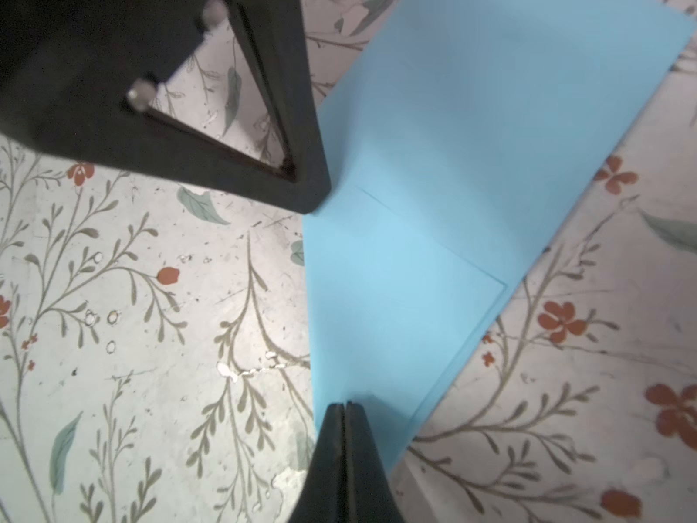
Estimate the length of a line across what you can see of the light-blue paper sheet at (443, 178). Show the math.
Actual span ~ 10.1 cm
Edges: (327, 98), (543, 248)
Span in the image = sqrt((543 - 327)**2 + (248 - 98)**2) = 263 px
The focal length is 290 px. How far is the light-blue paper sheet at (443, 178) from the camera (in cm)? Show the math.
Depth = focal length * actual span / span in the image = 290 * 10.1 / 263 = 11.1 cm
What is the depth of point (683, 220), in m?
0.09
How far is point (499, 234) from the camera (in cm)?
10.1
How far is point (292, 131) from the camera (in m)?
0.09
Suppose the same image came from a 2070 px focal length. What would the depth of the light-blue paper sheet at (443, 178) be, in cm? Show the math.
Depth = focal length * actual span / span in the image = 2070 * 10.1 / 263 = 79.5 cm
